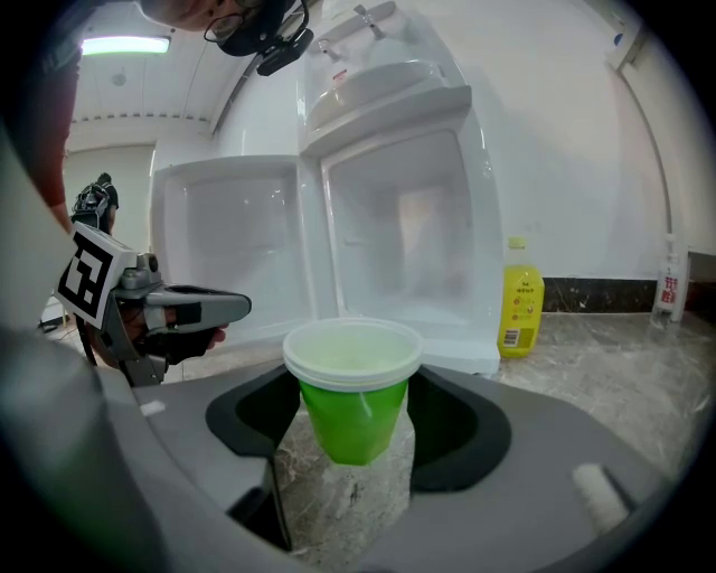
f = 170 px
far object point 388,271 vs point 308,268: point 388,271
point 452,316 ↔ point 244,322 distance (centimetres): 35.9
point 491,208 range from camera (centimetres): 16.4
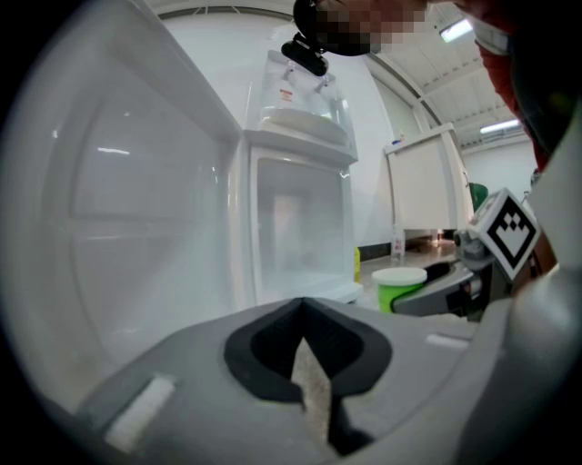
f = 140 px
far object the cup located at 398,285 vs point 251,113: point 251,113
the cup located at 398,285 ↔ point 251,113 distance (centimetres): 34.1
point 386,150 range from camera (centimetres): 79.3
